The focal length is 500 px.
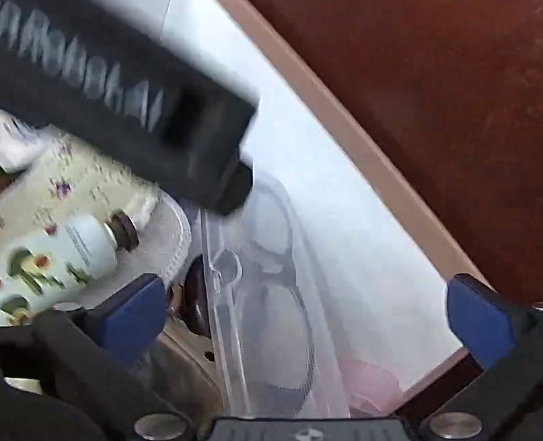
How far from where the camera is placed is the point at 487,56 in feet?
0.590

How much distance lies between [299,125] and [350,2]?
68mm

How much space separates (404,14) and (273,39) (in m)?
0.079

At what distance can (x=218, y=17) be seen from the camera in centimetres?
29.1

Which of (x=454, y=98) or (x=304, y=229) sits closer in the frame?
(x=454, y=98)

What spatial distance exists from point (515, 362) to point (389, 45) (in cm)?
17.6

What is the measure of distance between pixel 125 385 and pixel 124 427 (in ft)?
0.034

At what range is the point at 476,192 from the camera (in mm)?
195

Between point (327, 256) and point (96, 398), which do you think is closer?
point (96, 398)

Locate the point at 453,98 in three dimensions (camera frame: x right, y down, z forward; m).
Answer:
(0.076, -0.050, 0.195)

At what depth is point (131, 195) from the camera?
232 millimetres

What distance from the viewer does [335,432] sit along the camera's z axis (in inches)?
2.37

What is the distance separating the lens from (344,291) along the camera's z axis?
24.2cm

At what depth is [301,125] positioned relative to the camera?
0.829ft

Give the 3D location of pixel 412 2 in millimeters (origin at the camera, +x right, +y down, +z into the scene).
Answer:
(62, -95, 201)

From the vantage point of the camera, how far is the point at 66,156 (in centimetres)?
22.4

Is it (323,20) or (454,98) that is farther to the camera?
(323,20)
